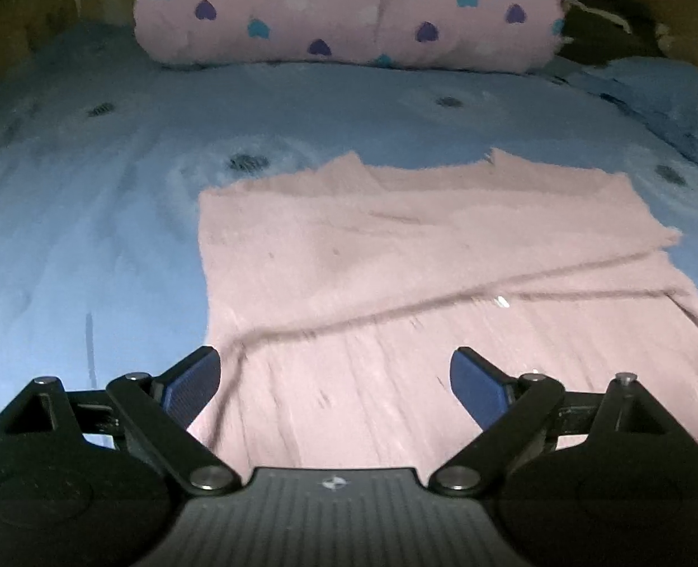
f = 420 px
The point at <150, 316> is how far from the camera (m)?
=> 0.282 m
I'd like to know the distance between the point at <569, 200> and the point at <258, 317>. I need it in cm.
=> 31.8 cm
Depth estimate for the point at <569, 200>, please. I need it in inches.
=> 14.7 in
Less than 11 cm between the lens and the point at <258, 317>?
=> no
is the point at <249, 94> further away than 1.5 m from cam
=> no
